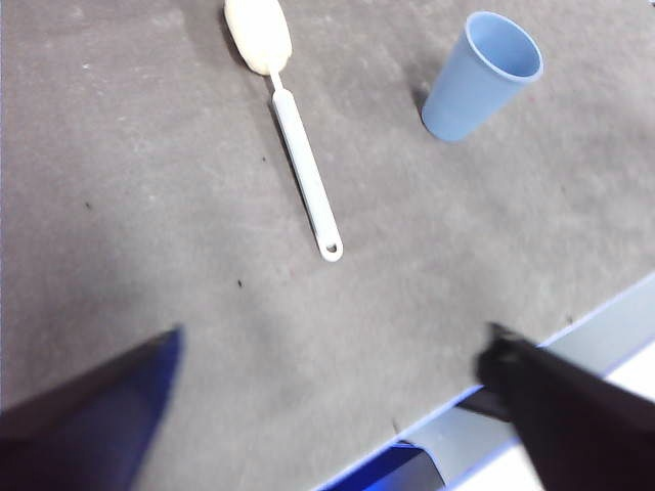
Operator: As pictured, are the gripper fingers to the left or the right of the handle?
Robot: right
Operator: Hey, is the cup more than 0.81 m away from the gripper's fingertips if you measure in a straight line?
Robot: No.
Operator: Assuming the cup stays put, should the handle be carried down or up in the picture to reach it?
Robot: up
